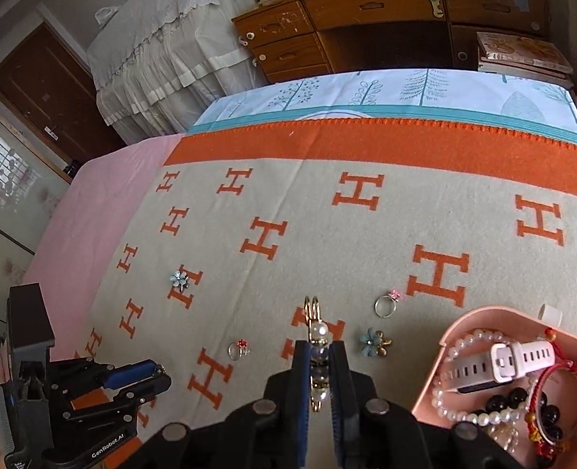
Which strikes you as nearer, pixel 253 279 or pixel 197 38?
pixel 253 279

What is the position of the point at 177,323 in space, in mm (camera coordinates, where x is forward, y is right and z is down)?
(295, -124, 94)

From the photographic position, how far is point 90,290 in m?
0.695

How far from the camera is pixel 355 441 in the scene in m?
0.061

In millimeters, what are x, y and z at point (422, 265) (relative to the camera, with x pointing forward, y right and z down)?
(211, 105, 23)

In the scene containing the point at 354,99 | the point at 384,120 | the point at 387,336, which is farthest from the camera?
the point at 354,99

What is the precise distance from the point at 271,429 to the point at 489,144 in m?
0.311

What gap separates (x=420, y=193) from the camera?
0.246 metres

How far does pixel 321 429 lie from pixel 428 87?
41.1 cm

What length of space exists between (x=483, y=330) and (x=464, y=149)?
0.603ft

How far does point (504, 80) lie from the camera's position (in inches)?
11.10

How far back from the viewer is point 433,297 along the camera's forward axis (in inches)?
7.64

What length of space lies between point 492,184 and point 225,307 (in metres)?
0.280

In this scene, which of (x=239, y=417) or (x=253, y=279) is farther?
(x=253, y=279)

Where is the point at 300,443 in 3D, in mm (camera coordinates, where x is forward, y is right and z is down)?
(64, 2, 56)

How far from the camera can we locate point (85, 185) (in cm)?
127.9

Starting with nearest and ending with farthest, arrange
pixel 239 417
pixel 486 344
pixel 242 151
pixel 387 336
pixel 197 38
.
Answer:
pixel 239 417 → pixel 486 344 → pixel 387 336 → pixel 242 151 → pixel 197 38

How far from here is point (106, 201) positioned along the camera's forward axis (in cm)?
95.5

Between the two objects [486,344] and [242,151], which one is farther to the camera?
[242,151]

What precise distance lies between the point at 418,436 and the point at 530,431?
0.126 metres

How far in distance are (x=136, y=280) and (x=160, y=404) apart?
0.607 ft

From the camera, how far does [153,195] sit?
0.479 m

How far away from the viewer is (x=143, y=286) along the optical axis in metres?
0.359
